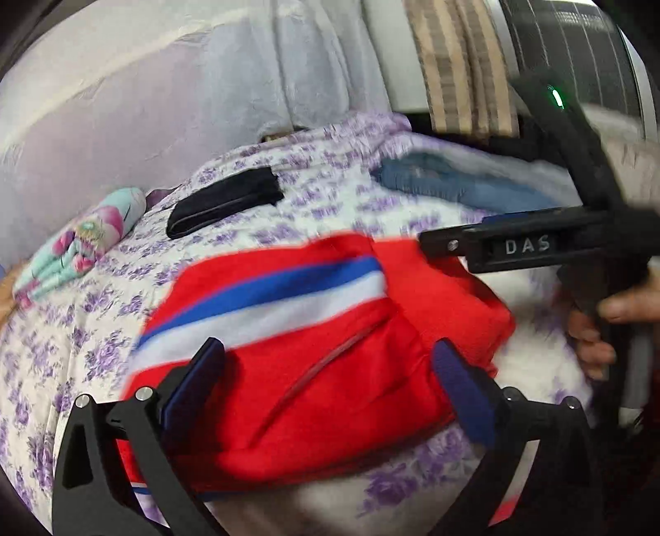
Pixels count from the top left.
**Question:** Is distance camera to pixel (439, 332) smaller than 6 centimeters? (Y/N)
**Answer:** N

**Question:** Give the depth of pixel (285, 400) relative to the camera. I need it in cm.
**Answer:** 9.7 centimeters from the camera.

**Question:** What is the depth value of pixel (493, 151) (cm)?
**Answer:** Depth: 60.0 centimeters.

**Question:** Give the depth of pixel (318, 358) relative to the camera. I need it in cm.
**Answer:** I'd estimate 11.1 centimeters.

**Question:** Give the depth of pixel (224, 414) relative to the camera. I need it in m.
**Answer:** 0.091 meters or so.

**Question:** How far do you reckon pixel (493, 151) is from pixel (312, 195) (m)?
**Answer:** Approximately 0.610 meters.

